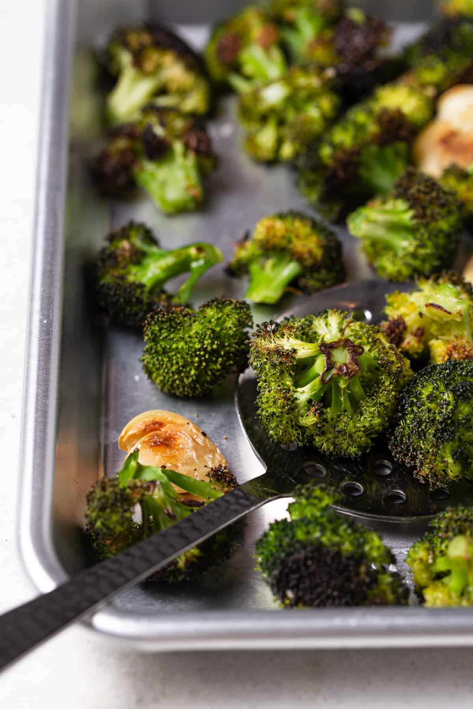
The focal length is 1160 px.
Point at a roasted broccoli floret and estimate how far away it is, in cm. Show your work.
Location: (326, 382)
Edge pixels: (250, 357), (395, 403)
Apparent size = √((395 - 250)² + (403 - 357)²) = 152 px
Physical size ≈ 4.9 cm
Distance = focal length · physical size / apparent size = 1160 · 4.9 / 152 = 37.4 cm
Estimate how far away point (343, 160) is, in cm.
46.6
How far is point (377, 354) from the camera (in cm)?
37.5
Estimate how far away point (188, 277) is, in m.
0.453
